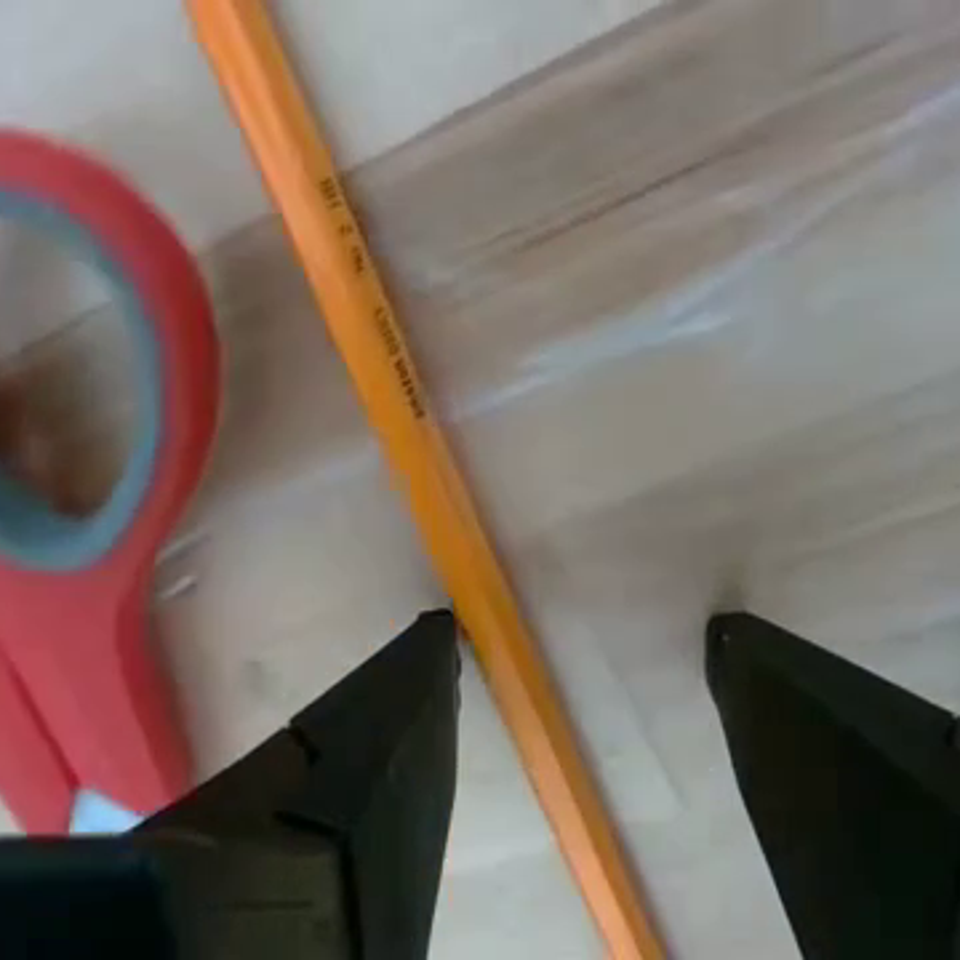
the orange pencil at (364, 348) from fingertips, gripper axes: Left: 2.4 cm, up: 3.8 cm, back: 0.8 cm
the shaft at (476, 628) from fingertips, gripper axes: Left: 1.3 cm, up: 0.6 cm, back: 0.8 cm
